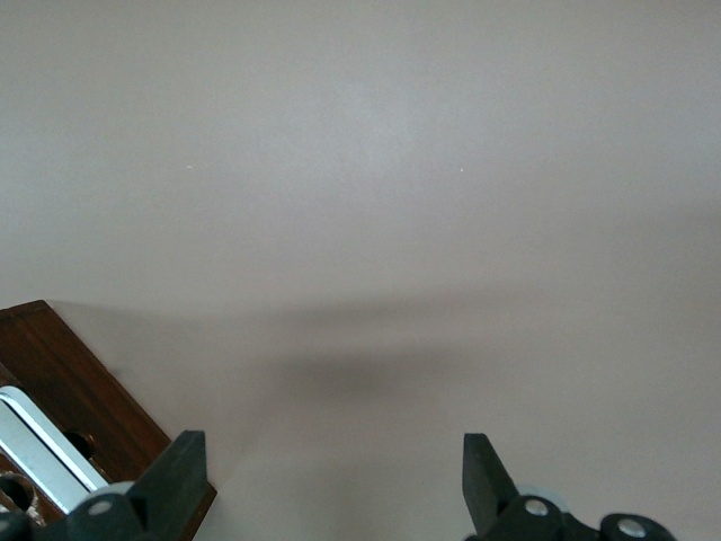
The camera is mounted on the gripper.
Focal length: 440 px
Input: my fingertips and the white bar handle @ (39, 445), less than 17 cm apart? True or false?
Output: false
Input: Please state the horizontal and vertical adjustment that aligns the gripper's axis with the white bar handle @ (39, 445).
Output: left: 30.3 cm, then down: 15.4 cm
